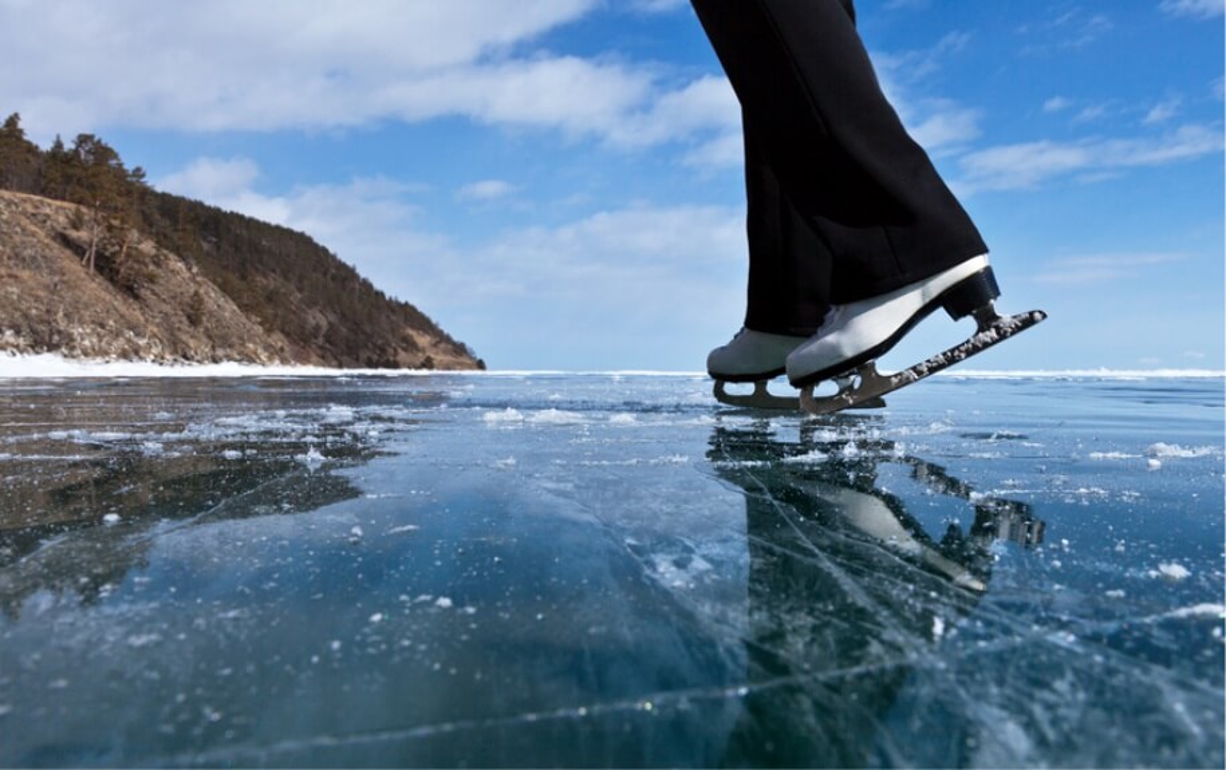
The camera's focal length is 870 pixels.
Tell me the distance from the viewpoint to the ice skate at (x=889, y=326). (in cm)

Approximately 92.1 centimetres.

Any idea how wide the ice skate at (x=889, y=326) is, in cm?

I'd estimate 9.7 centimetres.

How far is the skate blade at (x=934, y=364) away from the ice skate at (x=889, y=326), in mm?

Estimated: 89 millimetres.

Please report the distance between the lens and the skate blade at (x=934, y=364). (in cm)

The skate blade at (x=934, y=364) sits about 96.7 centimetres away.

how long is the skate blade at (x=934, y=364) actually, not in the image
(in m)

0.299 metres end to end.

